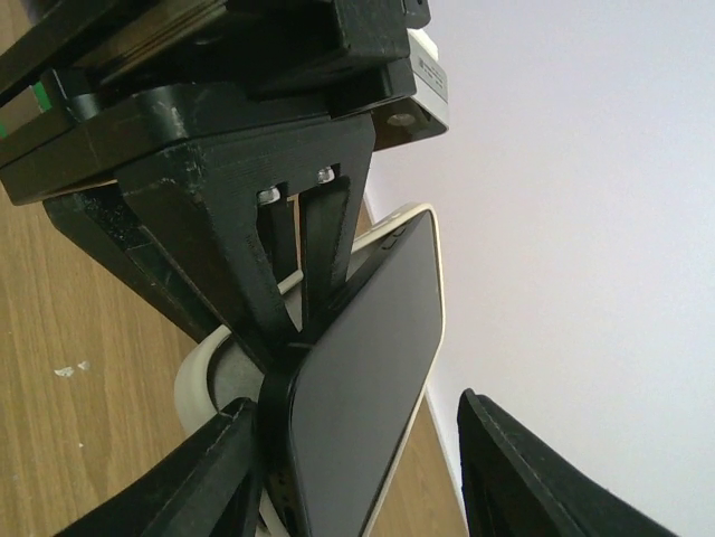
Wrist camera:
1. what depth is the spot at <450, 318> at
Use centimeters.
56.0 cm
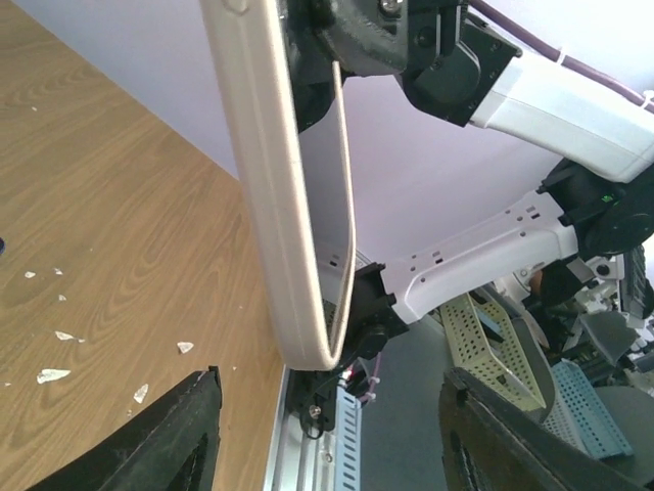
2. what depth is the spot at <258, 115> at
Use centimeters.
6.8 cm
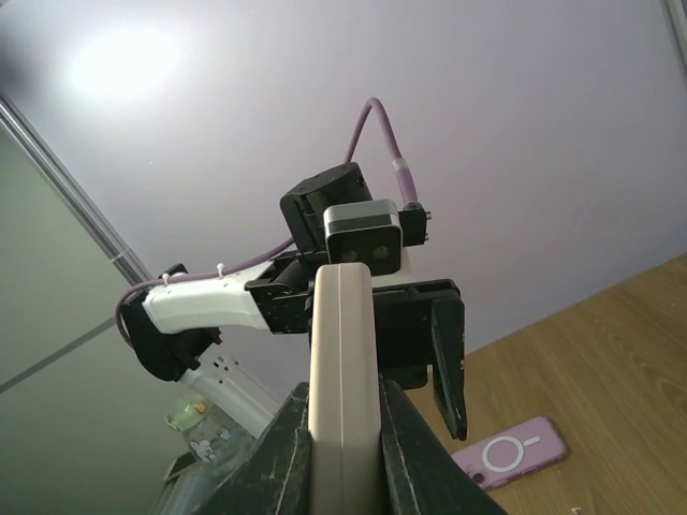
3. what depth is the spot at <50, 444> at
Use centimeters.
102.7 cm
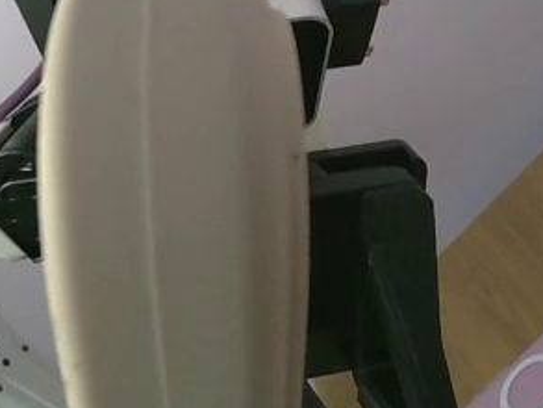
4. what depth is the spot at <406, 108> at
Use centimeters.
77.9 cm
